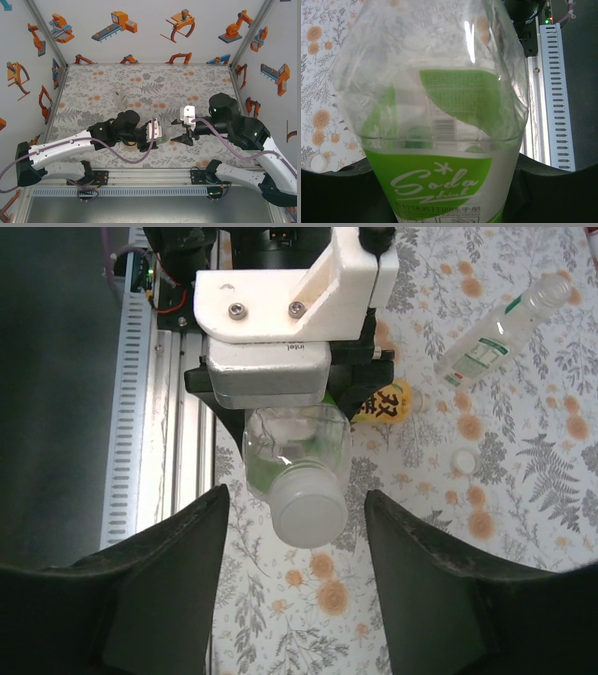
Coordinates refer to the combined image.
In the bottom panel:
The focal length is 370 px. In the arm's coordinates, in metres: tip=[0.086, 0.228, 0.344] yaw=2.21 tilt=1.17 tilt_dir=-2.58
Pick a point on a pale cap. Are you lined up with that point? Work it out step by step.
Pale cap: pixel (308, 518)
Going straight down, the gripper lands at: (296, 496)
Error right in the picture ~ 0.005 m
Error up in the picture ~ -0.009 m
Picture right, in the arm's axes = (cos(yaw), sin(yaw)) = (cos(2.21), sin(2.21)) = (-0.597, 0.803)
Picture up, in the arm's axes = (-sin(yaw), cos(yaw)) = (-0.803, -0.597)
Move = error right * picture right + error up * picture up = 0.005 * (-0.597, 0.803) + (-0.009) * (-0.803, -0.597) = (0.004, 0.009) m
Goal = tip + move = (0.086, 0.228) + (0.004, 0.009) = (0.090, 0.237) m
Distance to move = sqrt(0.004**2 + 0.009**2) = 0.010 m
Lined up (within 0.02 m)? 0.010 < 0.02, so yes
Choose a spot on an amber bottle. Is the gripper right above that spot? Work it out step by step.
Amber bottle: pixel (390, 402)
Going straight down, the gripper lands at: (296, 496)
Error right in the picture ~ 0.169 m
Error up in the picture ~ 0.175 m
Picture right, in the arm's axes = (cos(yaw), sin(yaw)) = (cos(2.21), sin(2.21)) = (-0.597, 0.803)
Picture up, in the arm's axes = (-sin(yaw), cos(yaw)) = (-0.803, -0.597)
Move = error right * picture right + error up * picture up = 0.169 * (-0.597, 0.803) + 0.175 * (-0.803, -0.597) = (-0.241, 0.031) m
Goal = tip + move = (0.086, 0.228) + (-0.241, 0.031) = (-0.155, 0.259) m
Distance to move = sqrt((-0.241)**2 + 0.031**2) = 0.243 m
Lined up (within 0.02 m)? 0.243 >= 0.02, so no
